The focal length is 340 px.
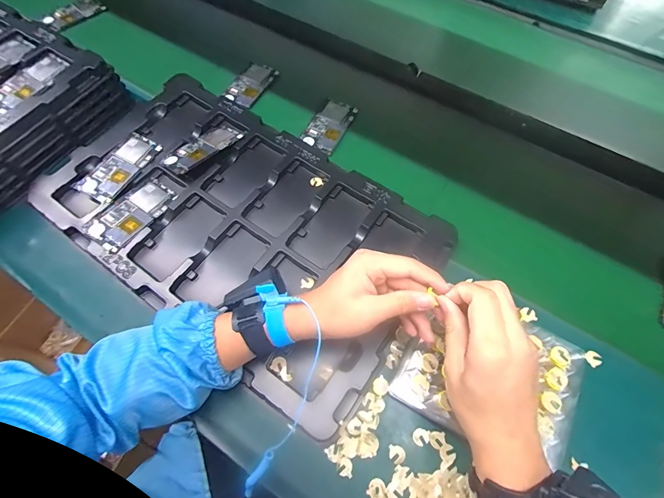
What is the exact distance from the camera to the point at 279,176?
526 millimetres

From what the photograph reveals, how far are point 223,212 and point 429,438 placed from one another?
40.2 centimetres

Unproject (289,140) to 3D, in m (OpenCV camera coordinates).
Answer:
(-0.068, -0.176, 0.548)

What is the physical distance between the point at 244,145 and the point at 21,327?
0.93 meters

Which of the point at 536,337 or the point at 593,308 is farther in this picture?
the point at 593,308

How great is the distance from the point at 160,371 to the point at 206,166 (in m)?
0.31

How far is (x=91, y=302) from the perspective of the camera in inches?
17.74

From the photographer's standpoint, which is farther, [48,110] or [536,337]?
[48,110]

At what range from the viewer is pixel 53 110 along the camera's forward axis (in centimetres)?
50.2

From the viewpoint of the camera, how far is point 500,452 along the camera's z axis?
27.4 centimetres

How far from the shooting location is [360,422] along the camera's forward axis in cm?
39.4

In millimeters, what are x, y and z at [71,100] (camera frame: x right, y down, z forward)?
(-396, -226, 512)

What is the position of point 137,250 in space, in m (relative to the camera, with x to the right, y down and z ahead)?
(-0.270, 0.001, 0.468)

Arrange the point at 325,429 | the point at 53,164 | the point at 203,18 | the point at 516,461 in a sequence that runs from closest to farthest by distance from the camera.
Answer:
the point at 516,461 → the point at 325,429 → the point at 53,164 → the point at 203,18

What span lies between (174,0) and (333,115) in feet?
2.54

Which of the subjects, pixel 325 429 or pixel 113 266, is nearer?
pixel 325 429

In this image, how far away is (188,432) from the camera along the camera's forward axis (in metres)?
0.55

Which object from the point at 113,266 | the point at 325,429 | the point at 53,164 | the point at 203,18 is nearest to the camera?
the point at 325,429

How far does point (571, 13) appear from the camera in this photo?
0.80m

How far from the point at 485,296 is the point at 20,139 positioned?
0.64 m

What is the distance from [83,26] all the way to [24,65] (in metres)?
0.27

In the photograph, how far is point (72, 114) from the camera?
1.709 ft

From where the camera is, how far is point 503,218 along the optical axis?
0.53m
